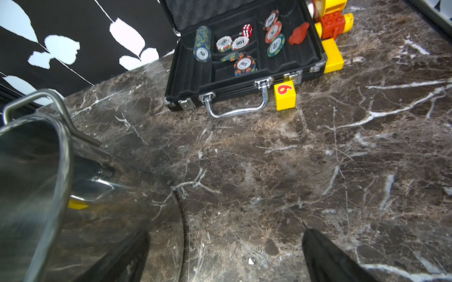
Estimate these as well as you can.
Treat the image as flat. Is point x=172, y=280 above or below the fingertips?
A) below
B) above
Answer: A
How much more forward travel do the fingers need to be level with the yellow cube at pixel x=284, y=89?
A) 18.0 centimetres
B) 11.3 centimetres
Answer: A
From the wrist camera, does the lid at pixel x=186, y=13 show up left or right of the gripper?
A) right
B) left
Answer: B
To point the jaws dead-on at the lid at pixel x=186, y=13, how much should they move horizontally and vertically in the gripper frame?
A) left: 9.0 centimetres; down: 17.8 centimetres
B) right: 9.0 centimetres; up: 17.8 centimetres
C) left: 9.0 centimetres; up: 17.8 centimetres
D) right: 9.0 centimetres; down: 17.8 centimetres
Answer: C
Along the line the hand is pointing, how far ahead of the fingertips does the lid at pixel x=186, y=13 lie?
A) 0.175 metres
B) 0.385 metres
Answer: B
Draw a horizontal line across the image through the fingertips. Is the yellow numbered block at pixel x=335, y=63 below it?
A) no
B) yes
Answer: A
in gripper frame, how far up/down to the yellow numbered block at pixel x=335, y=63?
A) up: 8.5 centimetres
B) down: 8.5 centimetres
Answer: A
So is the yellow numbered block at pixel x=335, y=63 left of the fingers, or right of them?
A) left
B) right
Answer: B
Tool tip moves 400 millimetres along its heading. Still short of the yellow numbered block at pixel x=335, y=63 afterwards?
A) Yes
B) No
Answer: B
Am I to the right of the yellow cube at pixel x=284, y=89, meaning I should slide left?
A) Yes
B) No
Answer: B
